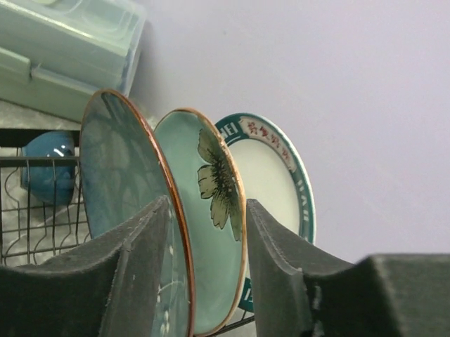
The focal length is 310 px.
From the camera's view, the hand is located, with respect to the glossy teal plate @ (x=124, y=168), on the right.
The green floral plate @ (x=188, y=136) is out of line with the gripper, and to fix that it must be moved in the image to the right.
